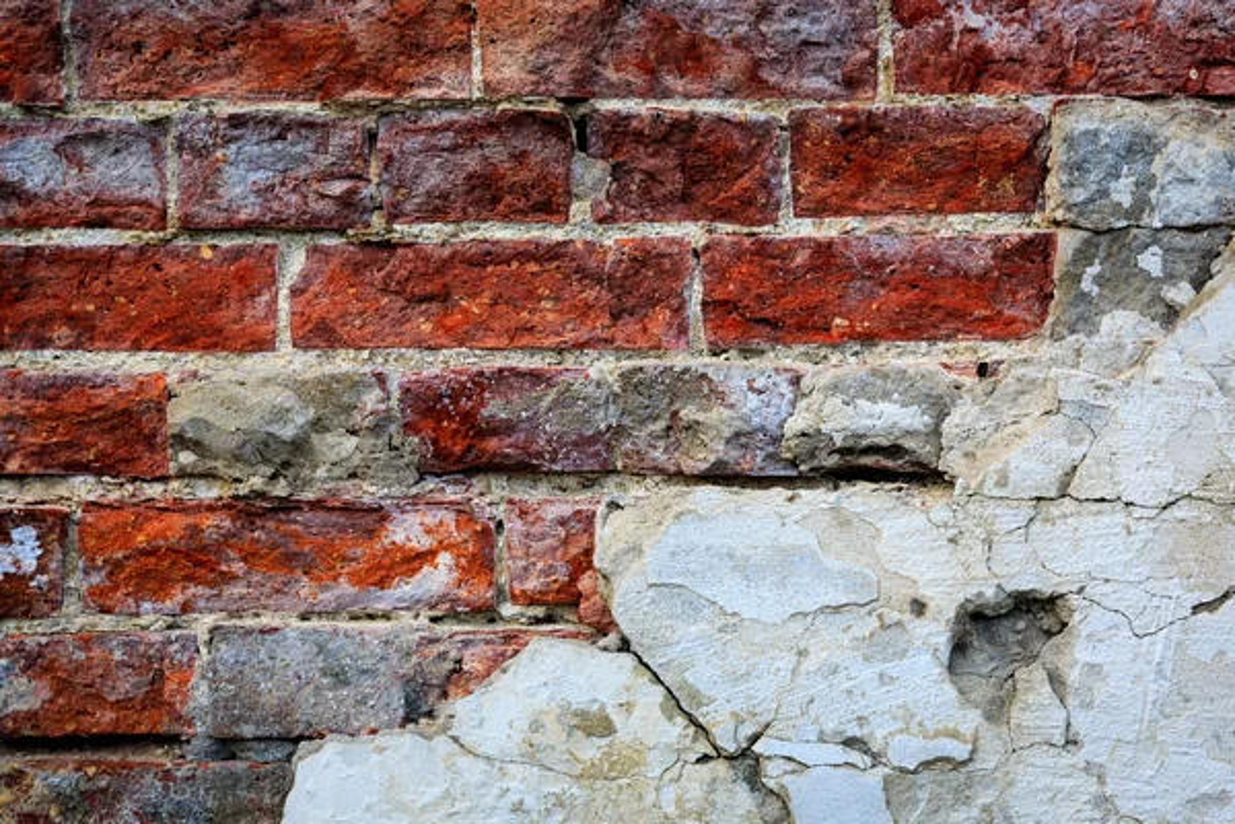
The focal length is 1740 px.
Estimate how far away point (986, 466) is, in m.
1.042
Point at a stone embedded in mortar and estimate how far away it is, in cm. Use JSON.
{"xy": [287, 427], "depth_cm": 106.1}
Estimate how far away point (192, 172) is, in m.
1.060
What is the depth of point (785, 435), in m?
1.053
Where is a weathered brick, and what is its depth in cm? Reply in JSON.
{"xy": [285, 559], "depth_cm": 106.7}
